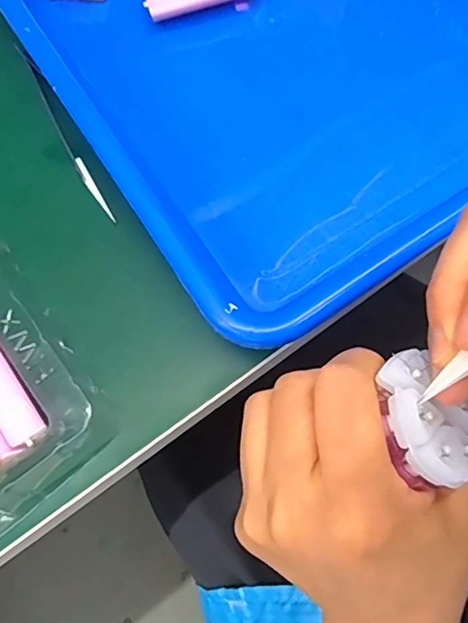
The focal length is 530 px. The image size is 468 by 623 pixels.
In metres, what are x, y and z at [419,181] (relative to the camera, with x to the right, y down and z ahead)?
(0.095, -0.066, 0.262)

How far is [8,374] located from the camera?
246 millimetres

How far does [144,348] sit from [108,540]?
0.893 m

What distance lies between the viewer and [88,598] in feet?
3.207

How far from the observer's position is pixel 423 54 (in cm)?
28.7

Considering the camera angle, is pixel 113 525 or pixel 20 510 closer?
pixel 20 510

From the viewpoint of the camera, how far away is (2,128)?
12.65 inches

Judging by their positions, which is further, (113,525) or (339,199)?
(113,525)

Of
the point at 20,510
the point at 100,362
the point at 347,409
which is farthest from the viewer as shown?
the point at 100,362

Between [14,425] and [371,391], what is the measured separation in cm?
16.2

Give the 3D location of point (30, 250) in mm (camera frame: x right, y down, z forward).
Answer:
(-103, -31, 281)

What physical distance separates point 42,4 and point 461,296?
0.298 m

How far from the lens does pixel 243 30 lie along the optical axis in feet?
1.017

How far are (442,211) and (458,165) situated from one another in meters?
0.028

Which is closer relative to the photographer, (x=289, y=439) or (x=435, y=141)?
(x=289, y=439)

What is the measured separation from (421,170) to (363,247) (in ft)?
0.177

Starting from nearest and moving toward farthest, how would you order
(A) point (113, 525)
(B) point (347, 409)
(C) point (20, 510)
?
1. (B) point (347, 409)
2. (C) point (20, 510)
3. (A) point (113, 525)

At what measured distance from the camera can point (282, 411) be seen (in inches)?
7.03

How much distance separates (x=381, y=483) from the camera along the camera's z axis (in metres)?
0.147

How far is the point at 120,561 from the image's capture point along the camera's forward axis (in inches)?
40.37

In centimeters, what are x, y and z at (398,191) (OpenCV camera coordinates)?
(8.4, -6.1, 26.2)

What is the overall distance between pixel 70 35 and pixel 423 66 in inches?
7.86

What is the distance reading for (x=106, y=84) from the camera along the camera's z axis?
302 mm
